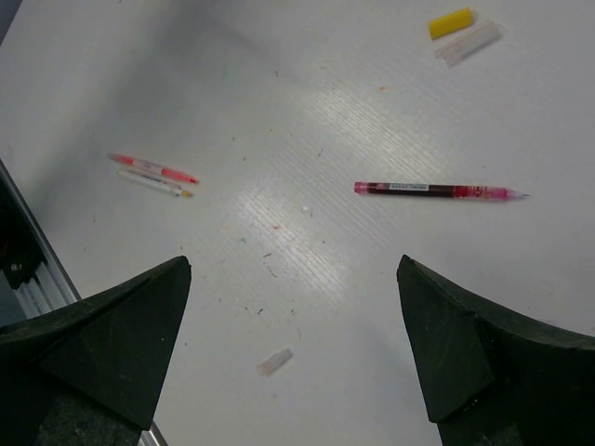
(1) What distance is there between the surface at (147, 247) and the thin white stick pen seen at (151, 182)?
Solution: Measured point to point, the surface at (147, 247) and the thin white stick pen seen at (151, 182) are 7.3 centimetres apart.
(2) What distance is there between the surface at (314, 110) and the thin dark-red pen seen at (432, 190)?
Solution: Measured point to point, the surface at (314, 110) and the thin dark-red pen seen at (432, 190) are 13.0 centimetres apart.
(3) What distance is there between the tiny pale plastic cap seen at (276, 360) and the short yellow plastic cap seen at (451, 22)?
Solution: Measured point to point, the tiny pale plastic cap seen at (276, 360) and the short yellow plastic cap seen at (451, 22) are 31.5 centimetres apart.
